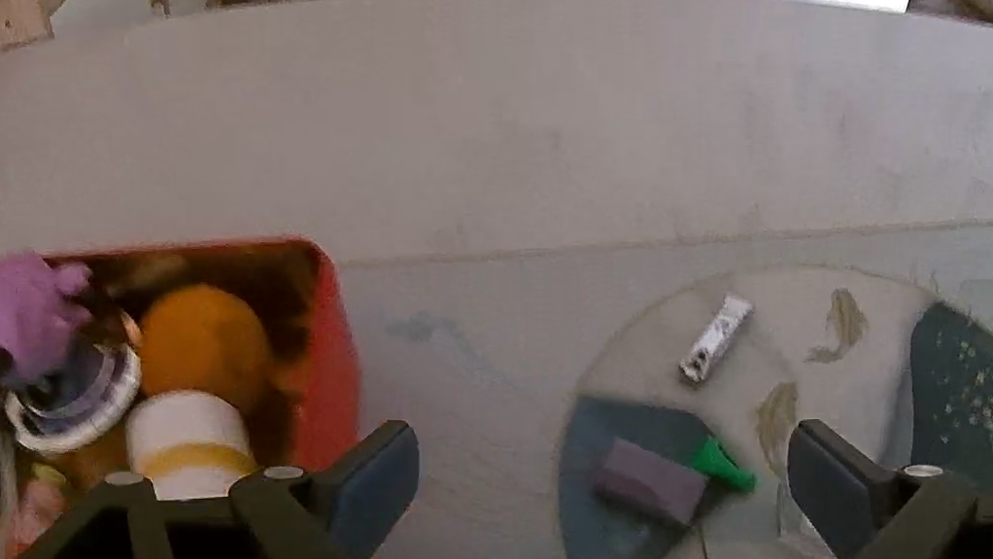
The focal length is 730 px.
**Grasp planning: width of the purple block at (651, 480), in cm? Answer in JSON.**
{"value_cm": 2.3}

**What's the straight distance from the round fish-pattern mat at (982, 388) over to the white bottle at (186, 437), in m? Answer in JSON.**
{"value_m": 0.331}

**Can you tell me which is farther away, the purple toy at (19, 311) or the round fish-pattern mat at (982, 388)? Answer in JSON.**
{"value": "round fish-pattern mat"}

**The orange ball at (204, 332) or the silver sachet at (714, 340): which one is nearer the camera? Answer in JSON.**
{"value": "orange ball"}

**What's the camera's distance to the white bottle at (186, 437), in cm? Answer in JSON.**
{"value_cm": 20.1}

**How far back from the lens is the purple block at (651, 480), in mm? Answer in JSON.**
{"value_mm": 253}

